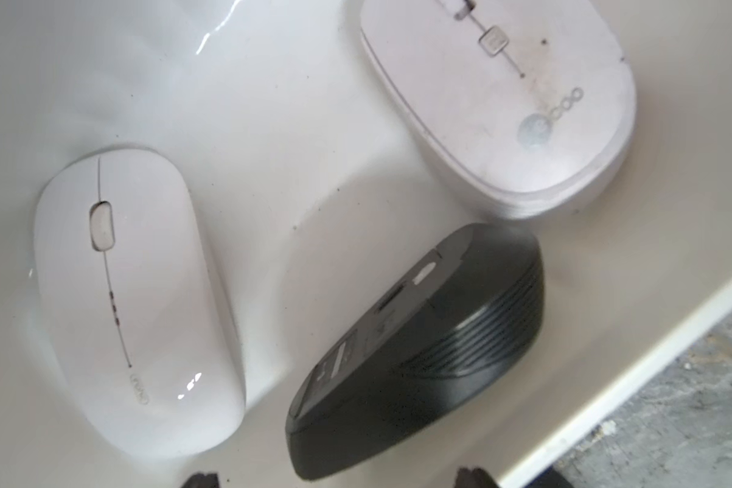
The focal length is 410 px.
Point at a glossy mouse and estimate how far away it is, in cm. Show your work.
Location: (138, 319)
Edges: (86, 158), (182, 455)
Size in the image = √((182 − 86)² + (455 − 158)²) = 312 px
Physical size ≈ 10.3 cm
Depth = focal length × physical size / size in the image = 410 × 10.3 / 312 = 13.5 cm
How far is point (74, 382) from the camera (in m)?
0.138
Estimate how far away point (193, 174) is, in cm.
15.5
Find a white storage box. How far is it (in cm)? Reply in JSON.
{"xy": [154, 10], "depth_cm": 12.5}
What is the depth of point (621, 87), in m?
0.116
